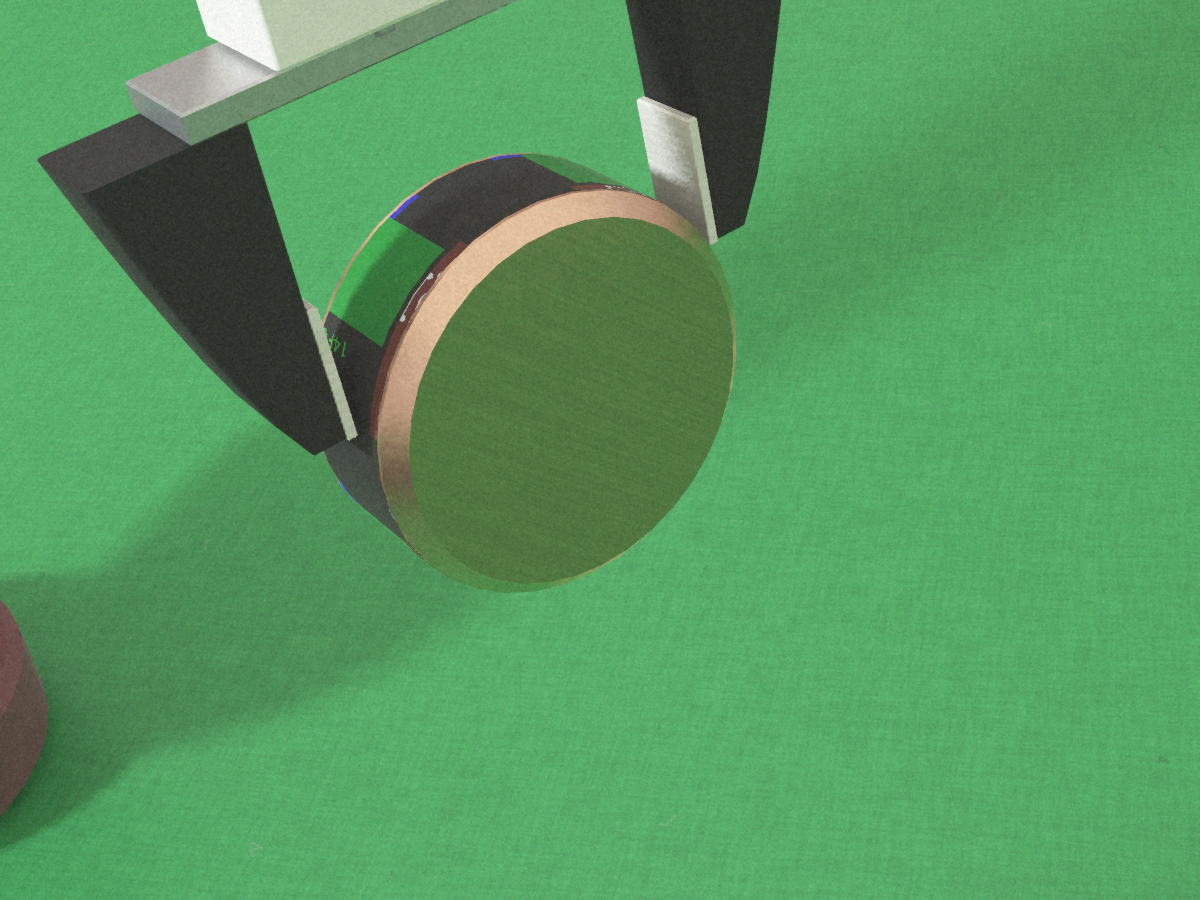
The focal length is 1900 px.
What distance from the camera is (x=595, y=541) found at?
39.0 cm

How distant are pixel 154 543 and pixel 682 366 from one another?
1.195 ft

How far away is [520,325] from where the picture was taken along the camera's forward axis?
14.05 inches

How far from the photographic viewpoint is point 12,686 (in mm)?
596

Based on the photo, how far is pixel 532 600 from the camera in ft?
2.112

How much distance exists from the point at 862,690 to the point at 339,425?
28.1 cm

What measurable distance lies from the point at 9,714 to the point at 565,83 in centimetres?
48.3

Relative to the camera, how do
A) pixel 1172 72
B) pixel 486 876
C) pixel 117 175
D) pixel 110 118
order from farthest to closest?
pixel 110 118, pixel 1172 72, pixel 486 876, pixel 117 175

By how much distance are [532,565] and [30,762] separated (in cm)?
28.7

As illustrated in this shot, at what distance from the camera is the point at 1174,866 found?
51.9 centimetres

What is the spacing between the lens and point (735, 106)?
0.377 metres

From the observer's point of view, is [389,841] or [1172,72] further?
[1172,72]

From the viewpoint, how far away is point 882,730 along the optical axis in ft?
1.884

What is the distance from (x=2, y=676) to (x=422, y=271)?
1.008 feet

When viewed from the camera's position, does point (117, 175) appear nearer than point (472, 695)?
Yes

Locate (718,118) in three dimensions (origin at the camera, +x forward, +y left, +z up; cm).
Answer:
(37.6, -2.3, 6.5)

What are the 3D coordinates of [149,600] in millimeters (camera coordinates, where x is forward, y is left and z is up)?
(672, 159, -53)

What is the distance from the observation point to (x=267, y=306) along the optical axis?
1.090 ft

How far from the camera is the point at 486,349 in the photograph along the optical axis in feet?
1.162

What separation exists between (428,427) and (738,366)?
15.55 inches

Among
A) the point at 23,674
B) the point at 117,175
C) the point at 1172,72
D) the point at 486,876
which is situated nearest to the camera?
the point at 117,175

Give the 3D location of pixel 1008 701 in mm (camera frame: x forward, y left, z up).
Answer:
(577, -124, -76)
